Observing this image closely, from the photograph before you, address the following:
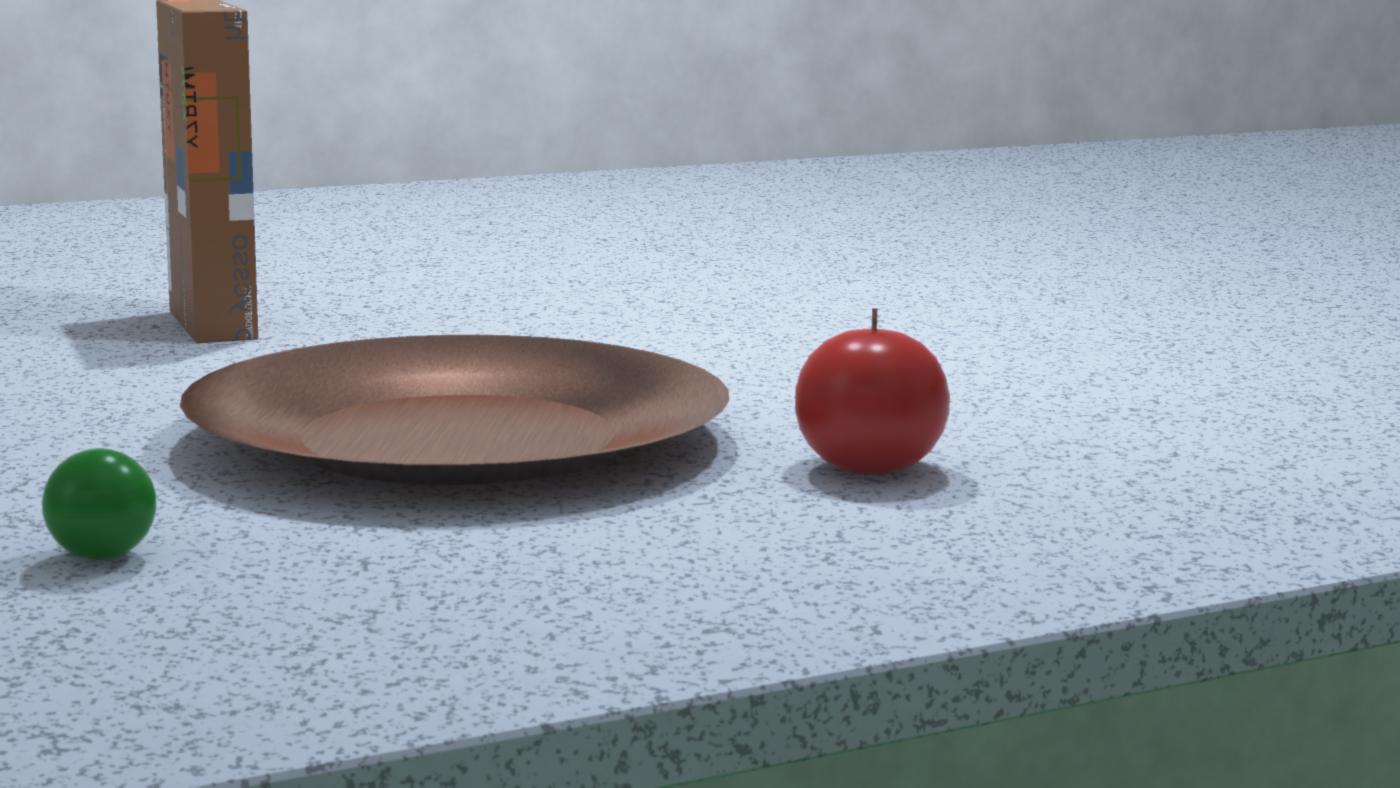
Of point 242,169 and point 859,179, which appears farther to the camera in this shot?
point 859,179

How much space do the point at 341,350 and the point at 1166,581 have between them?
46.3 centimetres

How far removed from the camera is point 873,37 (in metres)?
2.016

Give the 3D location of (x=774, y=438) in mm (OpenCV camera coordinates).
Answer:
(35, 21, 1061)

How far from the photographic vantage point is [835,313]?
4.416 ft

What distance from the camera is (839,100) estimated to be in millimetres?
2014

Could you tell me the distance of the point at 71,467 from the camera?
853mm

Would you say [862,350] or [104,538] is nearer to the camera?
[104,538]

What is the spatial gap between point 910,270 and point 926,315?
146mm

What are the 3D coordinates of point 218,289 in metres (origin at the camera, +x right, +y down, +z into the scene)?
(-0.265, -0.058, 1.240)

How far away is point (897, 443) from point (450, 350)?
0.281 meters

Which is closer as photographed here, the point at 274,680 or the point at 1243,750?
the point at 274,680

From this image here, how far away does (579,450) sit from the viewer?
1.020 metres

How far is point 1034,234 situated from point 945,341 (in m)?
0.382

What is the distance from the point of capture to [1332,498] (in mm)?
975

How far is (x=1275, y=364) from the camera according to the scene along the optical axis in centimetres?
122.8

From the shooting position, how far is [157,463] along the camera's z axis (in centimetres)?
100.4
